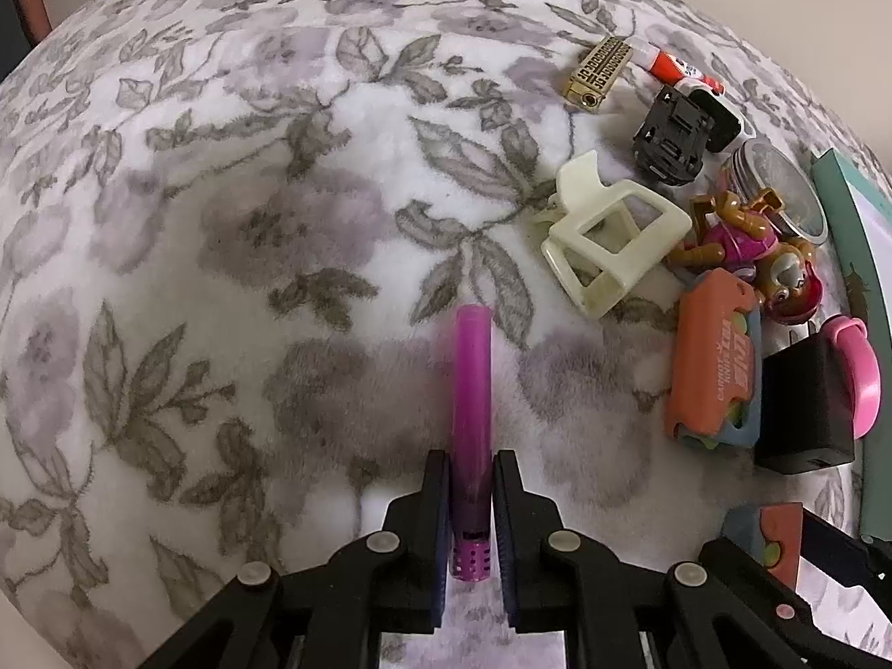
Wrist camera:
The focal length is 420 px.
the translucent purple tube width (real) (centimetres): 1.1
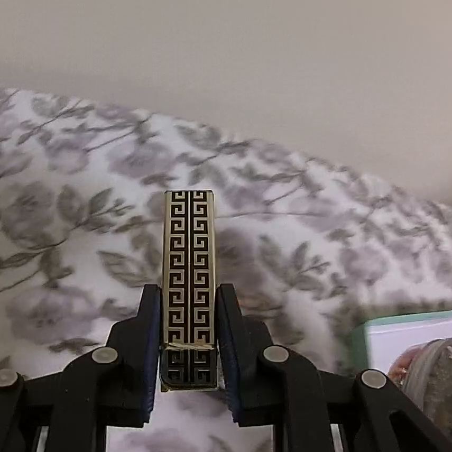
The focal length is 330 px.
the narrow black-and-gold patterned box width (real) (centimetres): 1.9
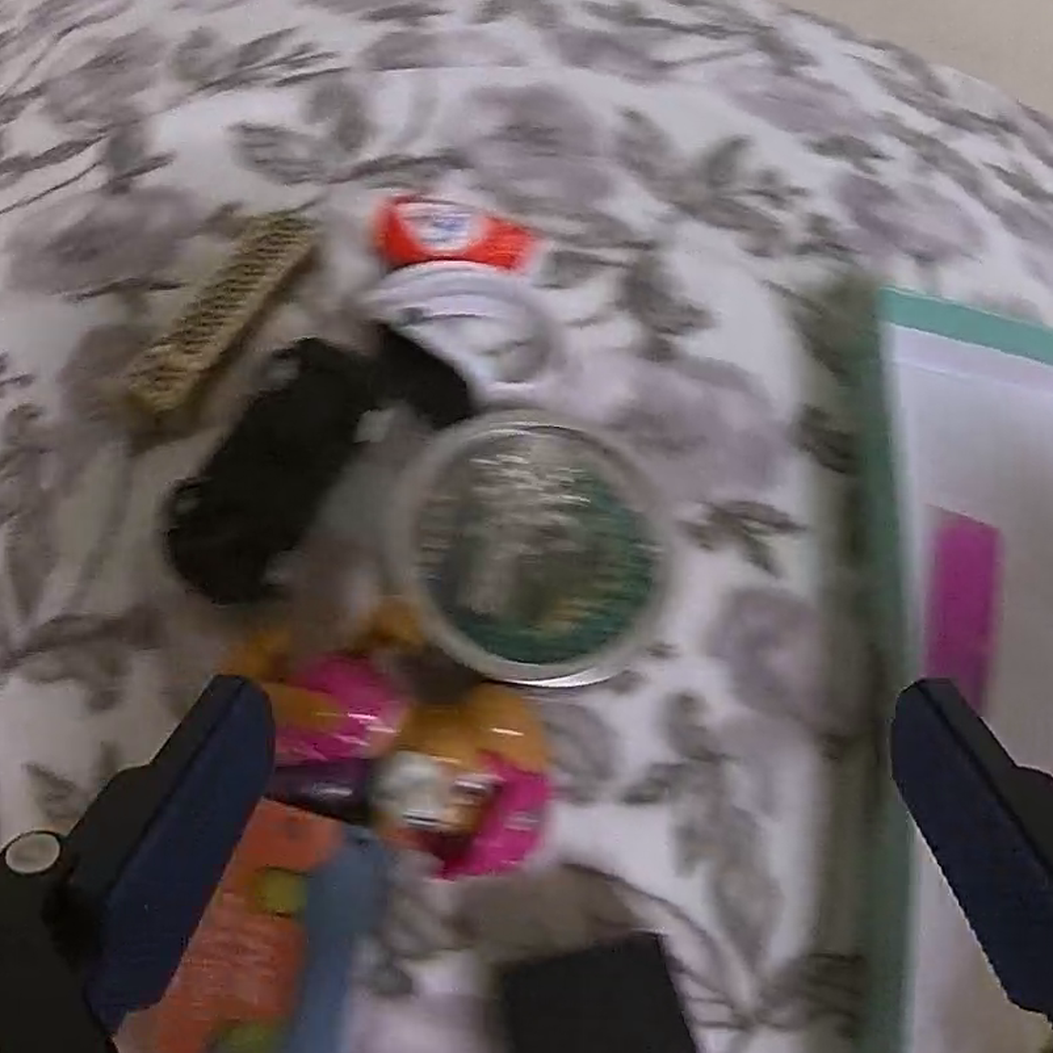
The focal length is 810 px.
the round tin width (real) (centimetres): 6.6
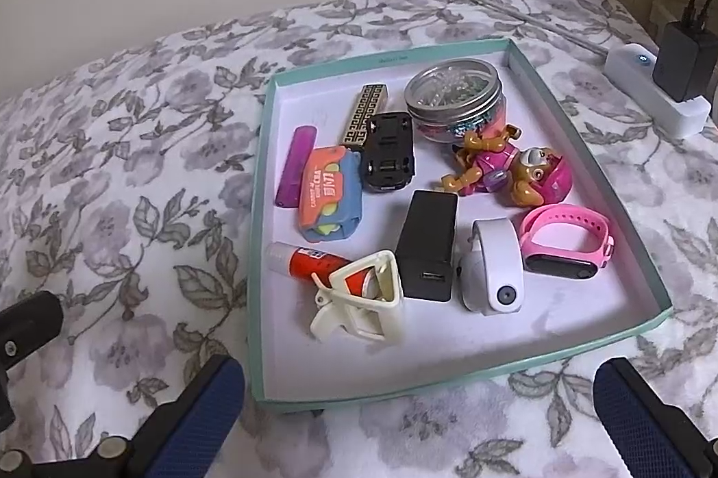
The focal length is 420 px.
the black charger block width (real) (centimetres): 3.0
